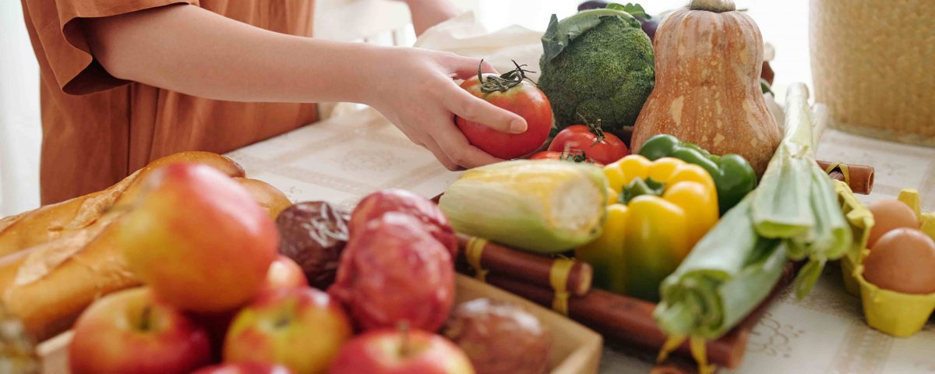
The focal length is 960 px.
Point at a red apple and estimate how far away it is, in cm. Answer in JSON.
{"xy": [199, 238], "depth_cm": 53.8}
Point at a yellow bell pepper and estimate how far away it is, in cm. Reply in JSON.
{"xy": [650, 224], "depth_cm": 68.4}
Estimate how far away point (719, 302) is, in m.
0.591
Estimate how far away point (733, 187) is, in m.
0.766
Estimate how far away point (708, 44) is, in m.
0.918
